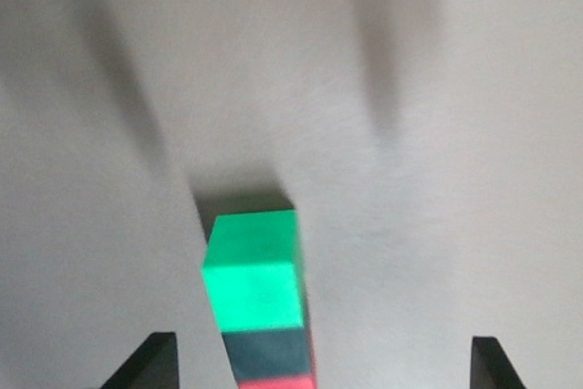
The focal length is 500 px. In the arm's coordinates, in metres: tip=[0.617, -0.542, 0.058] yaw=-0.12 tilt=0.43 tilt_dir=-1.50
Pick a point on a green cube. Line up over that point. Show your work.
Green cube: pixel (252, 271)
Spot straight below the gripper: (319, 238)
Offset right in the image ≈ -0.024 m
Offset up in the image ≈ 0.020 m (measured in the arm's xy plane; from this camera angle, the point appears below the landing spot)
Image right, in the arm's axes = (cos(yaw), sin(yaw)) = (cos(-0.12), sin(-0.12)) = (0.993, -0.120)
Image up, in the arm's axes = (-sin(yaw), cos(yaw)) = (0.120, 0.993)
Move = offset right × image right + offset up × image up = -0.024 × (0.993, -0.120) + 0.020 × (0.120, 0.993) = (-0.021, 0.023) m
New position = tip + move = (0.617, -0.542) + (-0.021, 0.023) = (0.596, -0.519) m
Distance to move = √((-0.021)² + 0.023²) = 0.031 m
Lined up to begin with (within 0.02 m)? 0.031 ≥ 0.02, so no
